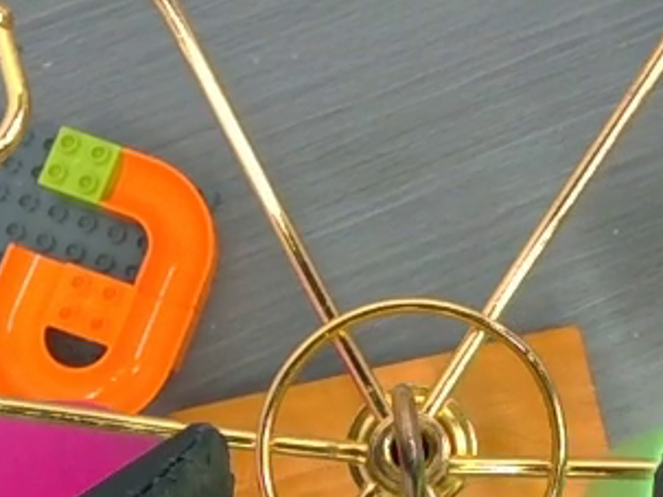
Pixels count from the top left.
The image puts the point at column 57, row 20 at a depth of 55.2 centimeters.
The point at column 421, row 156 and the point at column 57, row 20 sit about 21.1 centimeters from each other.
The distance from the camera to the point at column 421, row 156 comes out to 52.3 centimeters.
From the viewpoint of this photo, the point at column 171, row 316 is 48.3 centimeters away.
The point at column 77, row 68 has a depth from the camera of 54.5 centimeters.
